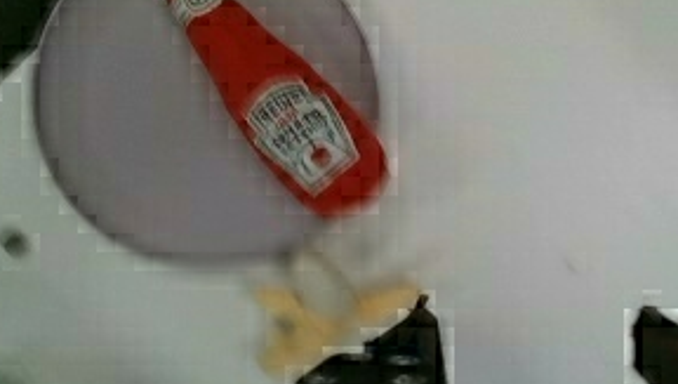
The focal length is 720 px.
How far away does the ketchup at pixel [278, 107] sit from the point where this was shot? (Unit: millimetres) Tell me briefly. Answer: The ketchup at pixel [278, 107] lies at roughly 472 mm from the camera.
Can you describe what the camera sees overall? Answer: A red bottle with a printed label lies across a round, greyish plate on a pale surface. Near the plate is a blurry yellow-orange object, and dark gripper parts show along the bottom and right edges.
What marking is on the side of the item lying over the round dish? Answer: A white label with lettering and a small red picture
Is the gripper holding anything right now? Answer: Nothing that can be clearly seen
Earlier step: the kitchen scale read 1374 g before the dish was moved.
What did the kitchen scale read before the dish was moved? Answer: The kitchen scale read 1374 g.
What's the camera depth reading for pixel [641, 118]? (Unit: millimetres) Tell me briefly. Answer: The estimated depth of pixel [641, 118] from the camera is 534 mm.
